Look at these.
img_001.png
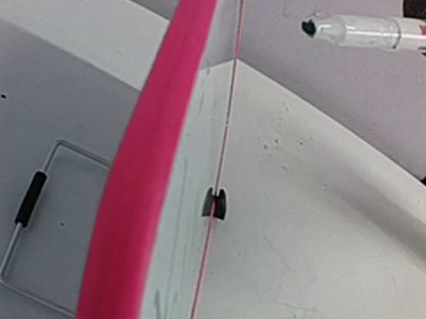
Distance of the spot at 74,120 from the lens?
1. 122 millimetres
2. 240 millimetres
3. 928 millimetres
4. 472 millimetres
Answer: 4
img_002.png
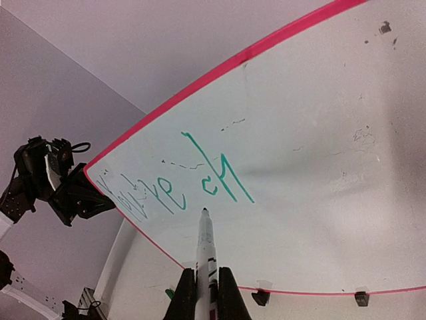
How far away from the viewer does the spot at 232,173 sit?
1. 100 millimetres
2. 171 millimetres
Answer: 2
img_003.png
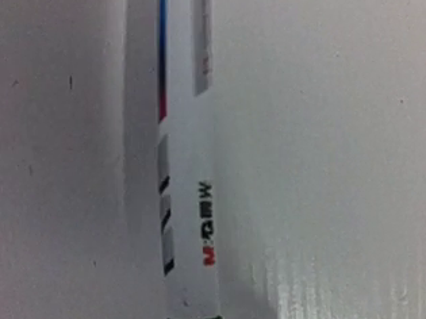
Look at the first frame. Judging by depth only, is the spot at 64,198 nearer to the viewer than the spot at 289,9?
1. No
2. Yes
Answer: 2
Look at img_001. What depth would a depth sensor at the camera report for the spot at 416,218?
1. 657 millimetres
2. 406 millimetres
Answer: 1
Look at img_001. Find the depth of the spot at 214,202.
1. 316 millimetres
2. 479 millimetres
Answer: 2
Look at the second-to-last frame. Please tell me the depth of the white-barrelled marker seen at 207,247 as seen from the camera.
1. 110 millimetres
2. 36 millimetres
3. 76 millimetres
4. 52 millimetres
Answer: 1
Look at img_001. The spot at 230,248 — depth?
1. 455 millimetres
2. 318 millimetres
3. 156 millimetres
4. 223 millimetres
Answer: 1
